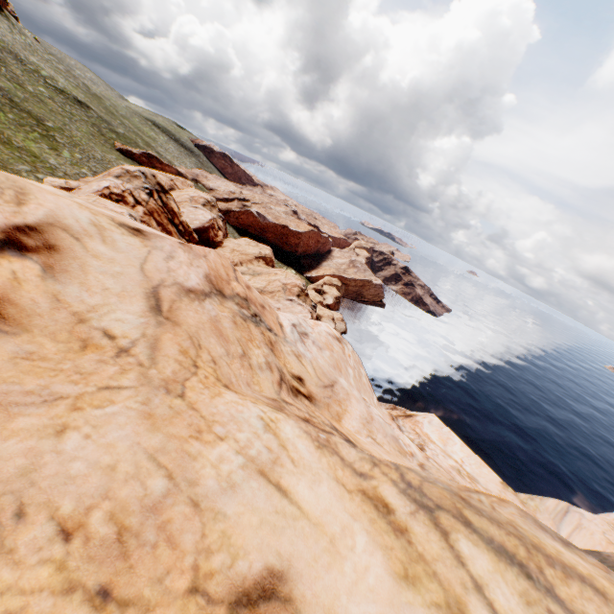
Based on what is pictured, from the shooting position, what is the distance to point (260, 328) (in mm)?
9539

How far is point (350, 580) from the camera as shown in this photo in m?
4.16

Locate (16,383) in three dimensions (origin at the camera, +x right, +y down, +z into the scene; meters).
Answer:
(-3.68, 0.97, 3.89)

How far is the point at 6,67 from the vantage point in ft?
165

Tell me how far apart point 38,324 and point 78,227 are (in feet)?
8.78

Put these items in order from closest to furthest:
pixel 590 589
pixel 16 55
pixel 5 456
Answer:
pixel 5 456 → pixel 590 589 → pixel 16 55

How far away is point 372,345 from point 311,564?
210 ft

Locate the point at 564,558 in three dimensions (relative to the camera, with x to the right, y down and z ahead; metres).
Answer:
(4.49, 4.39, 5.36)

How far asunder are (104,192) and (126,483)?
41.5 metres

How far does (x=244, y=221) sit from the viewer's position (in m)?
74.4

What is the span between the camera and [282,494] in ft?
15.7

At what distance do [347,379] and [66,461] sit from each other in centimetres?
1140

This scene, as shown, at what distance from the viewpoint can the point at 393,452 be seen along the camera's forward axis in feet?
33.2

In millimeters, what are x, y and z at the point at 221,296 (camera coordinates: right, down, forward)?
(-2443, -287, 8734)

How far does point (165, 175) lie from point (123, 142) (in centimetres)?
1356

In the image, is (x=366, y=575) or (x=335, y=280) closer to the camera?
(x=366, y=575)

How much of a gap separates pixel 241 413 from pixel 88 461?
2551 millimetres

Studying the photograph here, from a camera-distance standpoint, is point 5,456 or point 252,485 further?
point 252,485

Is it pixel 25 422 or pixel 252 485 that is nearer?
pixel 25 422

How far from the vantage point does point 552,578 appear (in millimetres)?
4926

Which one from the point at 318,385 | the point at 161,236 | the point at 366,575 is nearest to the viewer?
the point at 366,575

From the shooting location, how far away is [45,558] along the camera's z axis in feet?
9.30

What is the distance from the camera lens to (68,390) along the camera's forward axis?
424 cm
